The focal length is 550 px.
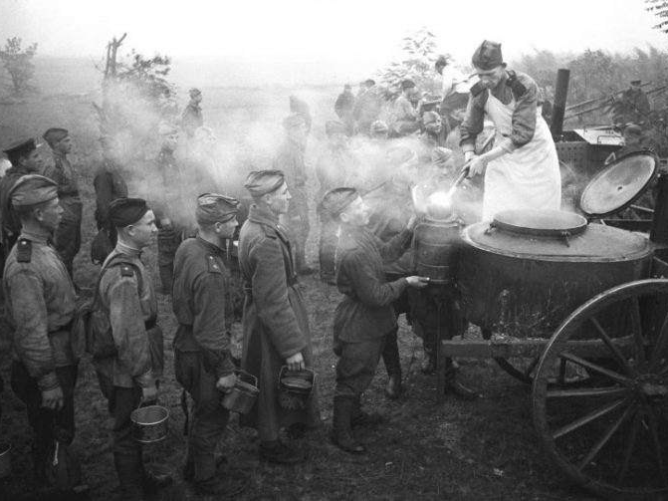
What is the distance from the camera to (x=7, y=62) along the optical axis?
1751 centimetres

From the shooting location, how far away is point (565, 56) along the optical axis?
22018 mm

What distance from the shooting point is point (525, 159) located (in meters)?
4.65

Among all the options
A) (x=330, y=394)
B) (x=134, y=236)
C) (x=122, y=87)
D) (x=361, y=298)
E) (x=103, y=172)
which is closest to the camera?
(x=134, y=236)

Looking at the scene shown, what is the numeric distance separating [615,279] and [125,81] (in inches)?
430

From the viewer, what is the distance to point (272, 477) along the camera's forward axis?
12.3ft

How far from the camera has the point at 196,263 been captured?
330 centimetres

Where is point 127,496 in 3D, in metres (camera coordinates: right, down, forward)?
(-1.24, 1.48, 3.31)

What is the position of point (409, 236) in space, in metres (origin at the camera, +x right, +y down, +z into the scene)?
(0.59, -0.11, 4.28)

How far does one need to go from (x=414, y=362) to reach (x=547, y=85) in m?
13.0

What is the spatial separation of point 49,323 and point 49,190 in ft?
2.60

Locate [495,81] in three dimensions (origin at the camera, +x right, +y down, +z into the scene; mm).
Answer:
(1303, -1367, 4446)

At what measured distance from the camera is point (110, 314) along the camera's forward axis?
3136mm

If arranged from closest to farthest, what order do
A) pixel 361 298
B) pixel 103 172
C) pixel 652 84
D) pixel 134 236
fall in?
1. pixel 134 236
2. pixel 361 298
3. pixel 103 172
4. pixel 652 84

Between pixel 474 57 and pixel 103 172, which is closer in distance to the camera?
pixel 474 57

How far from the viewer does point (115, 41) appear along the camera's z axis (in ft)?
37.1

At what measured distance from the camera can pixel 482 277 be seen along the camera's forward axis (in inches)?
141

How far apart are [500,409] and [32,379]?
3.41m

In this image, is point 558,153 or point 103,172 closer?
point 103,172

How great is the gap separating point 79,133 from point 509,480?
1811 centimetres

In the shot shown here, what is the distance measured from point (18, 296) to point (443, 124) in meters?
7.74

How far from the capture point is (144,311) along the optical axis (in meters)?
3.23

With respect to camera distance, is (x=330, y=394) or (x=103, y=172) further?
(x=103, y=172)
